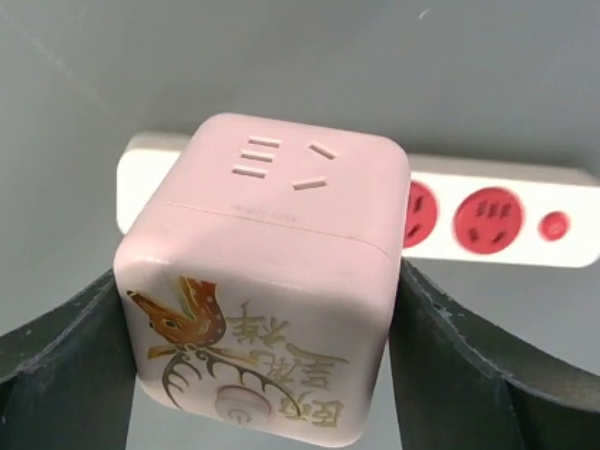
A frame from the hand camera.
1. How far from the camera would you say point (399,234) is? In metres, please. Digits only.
0.119
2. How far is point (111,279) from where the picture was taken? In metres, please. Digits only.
0.124
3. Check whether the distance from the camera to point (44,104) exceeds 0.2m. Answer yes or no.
yes
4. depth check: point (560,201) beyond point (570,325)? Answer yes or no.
no
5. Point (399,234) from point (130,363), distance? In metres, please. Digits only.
0.066
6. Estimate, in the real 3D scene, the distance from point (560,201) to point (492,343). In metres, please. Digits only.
0.218
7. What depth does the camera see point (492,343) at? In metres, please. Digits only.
0.094
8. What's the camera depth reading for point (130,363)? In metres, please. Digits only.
0.125
